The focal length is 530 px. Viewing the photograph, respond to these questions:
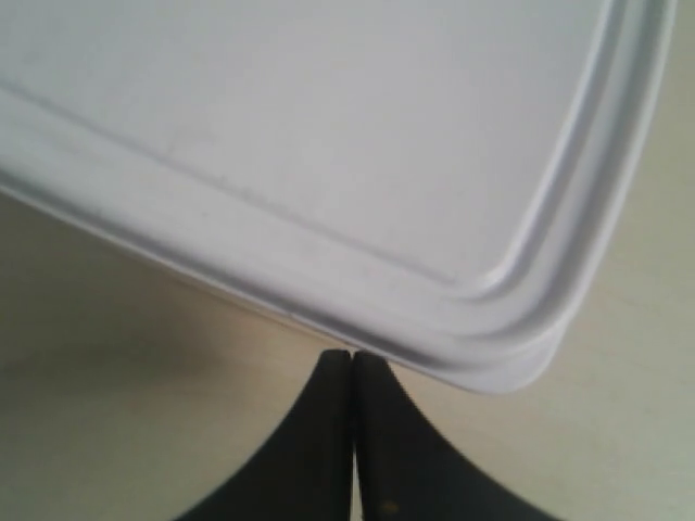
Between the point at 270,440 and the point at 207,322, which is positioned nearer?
the point at 270,440

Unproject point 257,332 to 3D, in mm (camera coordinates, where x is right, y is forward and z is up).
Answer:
(-26, 159, -28)

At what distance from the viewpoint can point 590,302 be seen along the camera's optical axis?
6.85 inches

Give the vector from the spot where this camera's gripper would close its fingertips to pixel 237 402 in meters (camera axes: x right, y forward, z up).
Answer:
(-0.032, 0.031, -0.012)

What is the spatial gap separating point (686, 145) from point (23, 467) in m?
0.236

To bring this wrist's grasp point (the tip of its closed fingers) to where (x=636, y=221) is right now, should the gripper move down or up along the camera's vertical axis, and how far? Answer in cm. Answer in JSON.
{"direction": "up", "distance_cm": 4.0}

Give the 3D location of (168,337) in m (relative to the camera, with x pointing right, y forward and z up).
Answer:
(-0.051, 0.155, -0.028)

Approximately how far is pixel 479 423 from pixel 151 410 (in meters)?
0.093

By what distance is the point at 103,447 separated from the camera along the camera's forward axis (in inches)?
5.68

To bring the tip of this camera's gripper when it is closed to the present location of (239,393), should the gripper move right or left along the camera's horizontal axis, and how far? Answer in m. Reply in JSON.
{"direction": "left", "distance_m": 0.032}

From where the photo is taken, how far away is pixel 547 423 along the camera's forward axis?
161mm

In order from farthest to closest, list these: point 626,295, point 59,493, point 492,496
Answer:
point 626,295 → point 59,493 → point 492,496

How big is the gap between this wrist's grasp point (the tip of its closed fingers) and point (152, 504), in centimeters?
6.6

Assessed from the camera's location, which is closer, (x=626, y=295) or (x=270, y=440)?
(x=270, y=440)

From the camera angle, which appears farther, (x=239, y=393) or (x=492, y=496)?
(x=239, y=393)

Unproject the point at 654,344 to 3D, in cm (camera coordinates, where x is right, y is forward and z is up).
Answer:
(9.8, 17.2, -3.3)

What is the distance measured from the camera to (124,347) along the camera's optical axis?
15.3 centimetres

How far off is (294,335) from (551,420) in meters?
0.081

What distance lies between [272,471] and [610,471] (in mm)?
129

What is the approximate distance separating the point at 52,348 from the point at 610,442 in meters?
0.164

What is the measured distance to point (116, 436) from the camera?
146 millimetres

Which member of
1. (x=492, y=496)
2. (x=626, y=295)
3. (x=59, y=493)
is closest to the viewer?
(x=492, y=496)

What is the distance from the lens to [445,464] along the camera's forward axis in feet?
0.240

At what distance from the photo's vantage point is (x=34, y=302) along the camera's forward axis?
15.3cm

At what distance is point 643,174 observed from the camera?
19.1 centimetres

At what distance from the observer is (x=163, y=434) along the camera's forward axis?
14.7 cm
